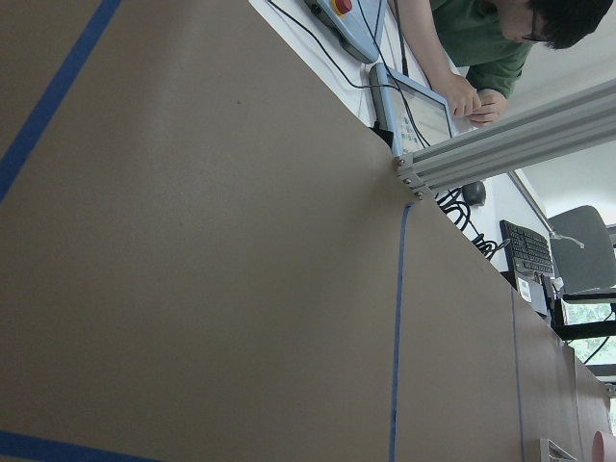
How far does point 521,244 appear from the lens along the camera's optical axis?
1.293 meters

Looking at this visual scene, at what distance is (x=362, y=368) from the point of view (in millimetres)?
439

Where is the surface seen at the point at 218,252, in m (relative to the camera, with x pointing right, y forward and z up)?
(-0.067, 0.336, -0.014)

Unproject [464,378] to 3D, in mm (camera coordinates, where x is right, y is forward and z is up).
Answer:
(213, 612, -198)

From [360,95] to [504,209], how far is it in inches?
29.23

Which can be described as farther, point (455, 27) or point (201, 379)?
point (455, 27)

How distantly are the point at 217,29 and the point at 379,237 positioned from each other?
0.278m

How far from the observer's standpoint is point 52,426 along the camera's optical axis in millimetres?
228

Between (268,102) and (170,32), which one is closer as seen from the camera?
(170,32)

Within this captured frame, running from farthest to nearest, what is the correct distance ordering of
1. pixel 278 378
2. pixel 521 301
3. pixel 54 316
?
1. pixel 521 301
2. pixel 278 378
3. pixel 54 316

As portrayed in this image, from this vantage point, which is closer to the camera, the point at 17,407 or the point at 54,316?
the point at 17,407

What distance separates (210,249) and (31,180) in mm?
123

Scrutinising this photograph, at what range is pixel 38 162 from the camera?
0.252 m

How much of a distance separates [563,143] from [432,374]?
0.304m

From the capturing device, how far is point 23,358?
0.739 feet

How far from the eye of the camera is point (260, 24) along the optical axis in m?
0.438

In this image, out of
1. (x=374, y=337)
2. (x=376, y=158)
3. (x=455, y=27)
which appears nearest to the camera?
(x=374, y=337)

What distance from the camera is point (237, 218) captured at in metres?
0.358

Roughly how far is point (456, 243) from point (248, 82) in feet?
1.433

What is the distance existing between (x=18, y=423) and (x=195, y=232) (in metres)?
0.154

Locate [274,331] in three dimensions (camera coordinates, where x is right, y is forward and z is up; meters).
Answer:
(-0.027, 0.361, -0.079)

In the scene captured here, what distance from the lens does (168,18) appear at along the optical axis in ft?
1.149

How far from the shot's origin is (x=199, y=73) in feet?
1.187
